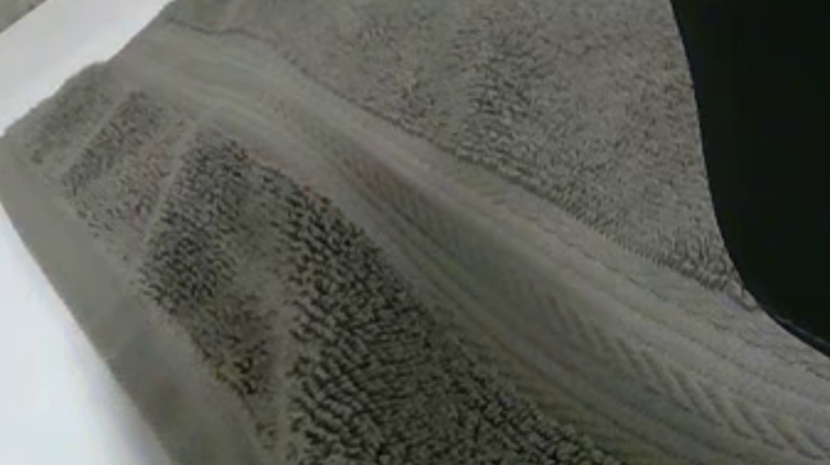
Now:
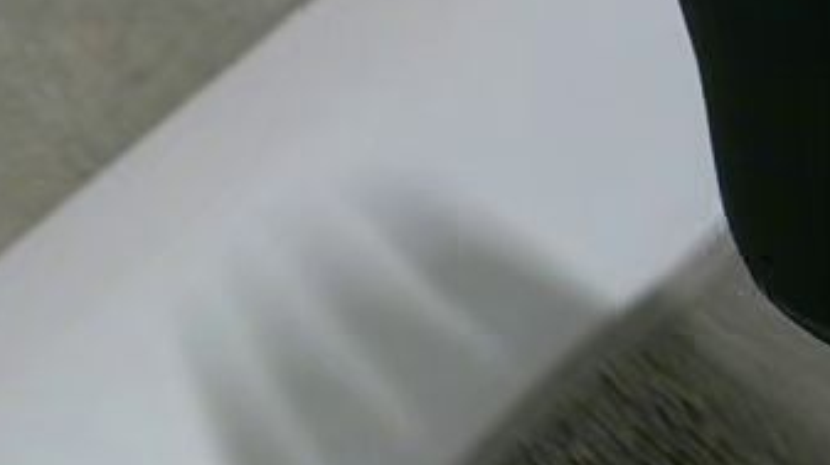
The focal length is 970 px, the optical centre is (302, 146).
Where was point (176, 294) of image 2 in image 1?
out of view
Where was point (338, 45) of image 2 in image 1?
out of view
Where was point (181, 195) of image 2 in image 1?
out of view
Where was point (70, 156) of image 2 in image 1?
out of view
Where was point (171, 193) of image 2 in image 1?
out of view
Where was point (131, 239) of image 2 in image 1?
out of view
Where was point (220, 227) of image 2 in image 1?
out of view
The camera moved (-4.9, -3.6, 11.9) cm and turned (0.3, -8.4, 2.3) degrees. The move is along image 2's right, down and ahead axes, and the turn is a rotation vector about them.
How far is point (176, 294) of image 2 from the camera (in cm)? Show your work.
In image 1: out of view, so can't triangulate
Depth ≈ 35.5 cm
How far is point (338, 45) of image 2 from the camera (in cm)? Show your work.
In image 1: out of view, so can't triangulate
Depth ≈ 46.4 cm
